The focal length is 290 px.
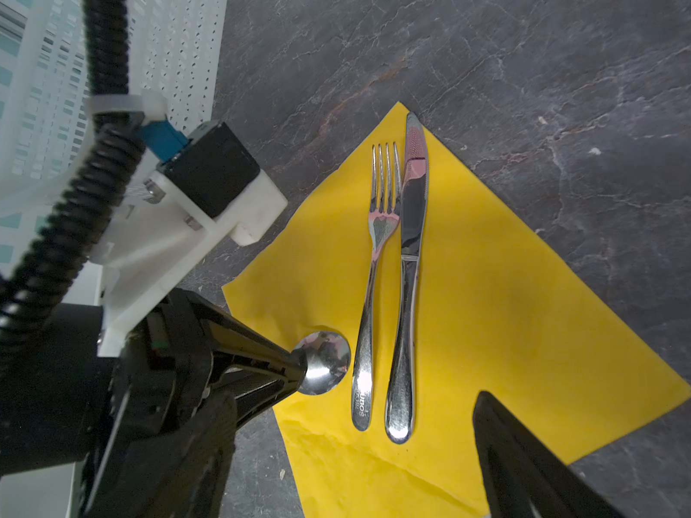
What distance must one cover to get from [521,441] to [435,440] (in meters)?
0.10

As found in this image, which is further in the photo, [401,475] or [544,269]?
[401,475]

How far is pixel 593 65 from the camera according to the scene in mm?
144

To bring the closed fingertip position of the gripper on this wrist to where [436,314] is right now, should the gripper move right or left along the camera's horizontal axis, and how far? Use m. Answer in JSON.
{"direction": "right", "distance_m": 0.051}

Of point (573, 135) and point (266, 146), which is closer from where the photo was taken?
point (573, 135)

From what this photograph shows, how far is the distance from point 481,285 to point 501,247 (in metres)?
0.02

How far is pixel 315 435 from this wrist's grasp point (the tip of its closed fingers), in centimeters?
11.7

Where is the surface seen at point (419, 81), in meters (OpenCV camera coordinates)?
(0.051, -0.114, 0.194)

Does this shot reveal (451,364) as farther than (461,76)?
No

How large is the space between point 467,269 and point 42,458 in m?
0.19

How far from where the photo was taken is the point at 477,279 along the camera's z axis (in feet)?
0.52

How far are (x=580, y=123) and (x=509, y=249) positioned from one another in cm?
7.0

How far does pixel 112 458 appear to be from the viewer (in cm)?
9.6

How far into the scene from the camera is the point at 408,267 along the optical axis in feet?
0.58

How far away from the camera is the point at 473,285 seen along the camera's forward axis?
0.16 metres

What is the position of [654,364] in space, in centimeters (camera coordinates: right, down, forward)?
(13.0, 4.1, 12.0)

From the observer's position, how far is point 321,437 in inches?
7.57

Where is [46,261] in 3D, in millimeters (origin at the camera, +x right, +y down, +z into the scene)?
(-71, 0, 72)

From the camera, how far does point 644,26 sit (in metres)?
0.14

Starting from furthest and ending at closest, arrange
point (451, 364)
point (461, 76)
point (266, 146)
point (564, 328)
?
point (266, 146), point (461, 76), point (451, 364), point (564, 328)

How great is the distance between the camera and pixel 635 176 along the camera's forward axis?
13.1 centimetres

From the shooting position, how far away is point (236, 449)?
229 millimetres

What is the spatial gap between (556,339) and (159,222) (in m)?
0.18

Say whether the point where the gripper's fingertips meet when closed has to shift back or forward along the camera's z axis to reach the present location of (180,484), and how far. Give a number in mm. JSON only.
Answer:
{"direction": "back", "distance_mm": 25}

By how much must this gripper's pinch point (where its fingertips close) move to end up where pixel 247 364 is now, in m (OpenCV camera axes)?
(-0.051, 0.003, 0.055)

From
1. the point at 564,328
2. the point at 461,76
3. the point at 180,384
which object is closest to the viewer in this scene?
the point at 180,384

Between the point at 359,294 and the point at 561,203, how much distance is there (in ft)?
0.40
